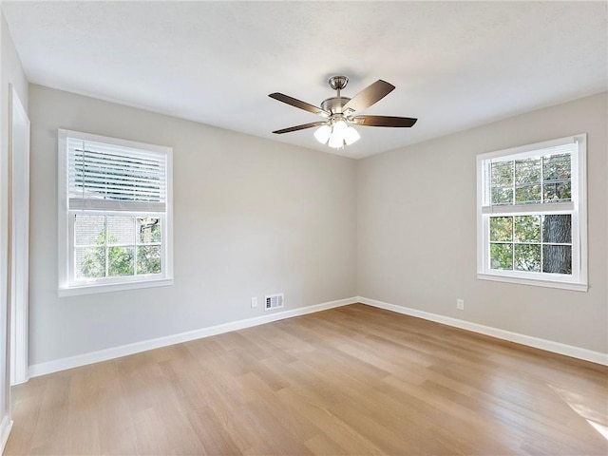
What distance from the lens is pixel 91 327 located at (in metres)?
2.85

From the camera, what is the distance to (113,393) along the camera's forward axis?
232cm

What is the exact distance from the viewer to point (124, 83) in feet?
8.53

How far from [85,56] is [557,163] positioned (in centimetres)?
451

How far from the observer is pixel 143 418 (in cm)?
203

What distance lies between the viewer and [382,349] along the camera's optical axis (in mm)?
3191

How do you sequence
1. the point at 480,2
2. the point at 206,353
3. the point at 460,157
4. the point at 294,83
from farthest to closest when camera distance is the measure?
the point at 460,157
the point at 206,353
the point at 294,83
the point at 480,2

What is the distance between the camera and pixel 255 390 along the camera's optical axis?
2.38m

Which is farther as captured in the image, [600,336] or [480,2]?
[600,336]

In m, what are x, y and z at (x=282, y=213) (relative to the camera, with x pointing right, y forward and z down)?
(-0.32, 4.32, -0.22)

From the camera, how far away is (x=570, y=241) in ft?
9.87

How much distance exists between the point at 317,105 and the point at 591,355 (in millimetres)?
3650

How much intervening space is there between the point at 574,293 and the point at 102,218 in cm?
484

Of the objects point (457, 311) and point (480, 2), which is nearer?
point (480, 2)

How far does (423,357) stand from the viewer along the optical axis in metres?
2.96

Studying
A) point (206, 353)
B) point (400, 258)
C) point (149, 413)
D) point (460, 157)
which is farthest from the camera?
point (400, 258)

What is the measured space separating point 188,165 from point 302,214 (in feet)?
5.99

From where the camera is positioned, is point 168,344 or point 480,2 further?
point 168,344

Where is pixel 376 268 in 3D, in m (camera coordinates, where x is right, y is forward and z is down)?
(1.24, 4.96, 0.69)

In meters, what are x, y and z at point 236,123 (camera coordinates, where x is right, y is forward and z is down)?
(-0.84, 3.59, -1.28)

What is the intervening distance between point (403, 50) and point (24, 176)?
3204 mm

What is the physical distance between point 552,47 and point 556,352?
2.88 m

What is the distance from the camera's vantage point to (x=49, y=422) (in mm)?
1976
